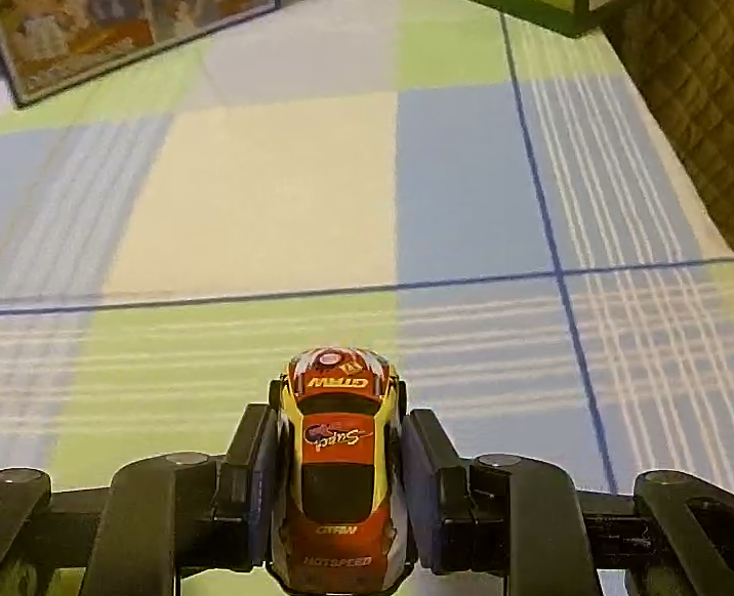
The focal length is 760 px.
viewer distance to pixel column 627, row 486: 27 cm
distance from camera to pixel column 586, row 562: 7 cm
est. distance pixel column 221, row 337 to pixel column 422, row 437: 23 cm
